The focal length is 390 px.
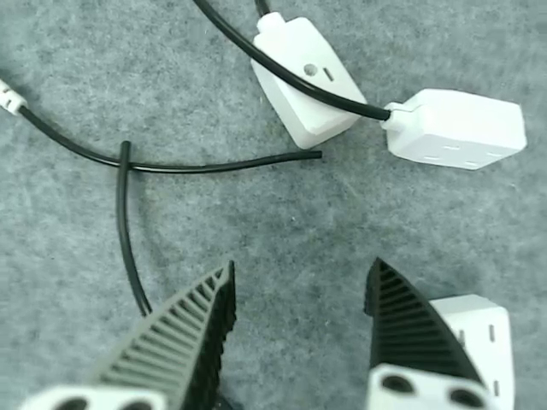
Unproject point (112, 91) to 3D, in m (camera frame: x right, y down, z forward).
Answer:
(-0.060, -0.043, 0.154)

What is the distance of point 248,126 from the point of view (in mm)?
159

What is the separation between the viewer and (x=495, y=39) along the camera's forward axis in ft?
0.582

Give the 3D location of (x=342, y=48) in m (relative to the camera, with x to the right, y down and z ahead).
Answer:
(0.033, -0.066, 0.168)

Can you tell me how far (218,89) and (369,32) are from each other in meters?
0.071

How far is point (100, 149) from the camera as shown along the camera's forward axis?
15.1 cm

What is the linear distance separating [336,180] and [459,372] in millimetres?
93

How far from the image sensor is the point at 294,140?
15.6 centimetres

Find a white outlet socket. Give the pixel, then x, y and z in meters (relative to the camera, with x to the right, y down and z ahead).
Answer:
(487, 328), at (0.078, 0.045, 0.137)

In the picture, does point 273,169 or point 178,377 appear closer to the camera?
point 178,377

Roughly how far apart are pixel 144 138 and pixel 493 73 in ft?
0.511

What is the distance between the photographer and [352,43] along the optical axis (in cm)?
16.9

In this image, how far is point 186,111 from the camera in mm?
157

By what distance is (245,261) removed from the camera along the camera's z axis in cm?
15.2

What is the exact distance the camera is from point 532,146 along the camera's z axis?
0.567 feet

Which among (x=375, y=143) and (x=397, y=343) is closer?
(x=397, y=343)

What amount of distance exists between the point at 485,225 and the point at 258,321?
10.4 centimetres
